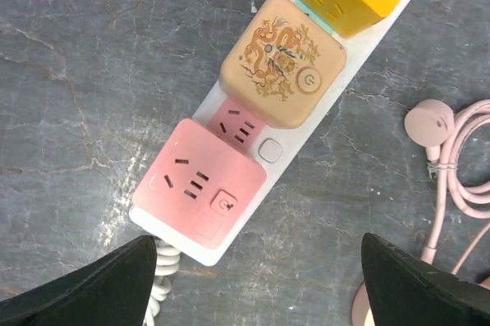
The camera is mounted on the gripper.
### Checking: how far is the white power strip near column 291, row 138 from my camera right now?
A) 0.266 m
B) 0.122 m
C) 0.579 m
A) 0.266 m

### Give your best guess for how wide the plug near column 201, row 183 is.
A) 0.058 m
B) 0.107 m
A) 0.058 m

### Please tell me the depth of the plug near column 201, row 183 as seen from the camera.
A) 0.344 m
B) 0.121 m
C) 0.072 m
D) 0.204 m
D) 0.204 m

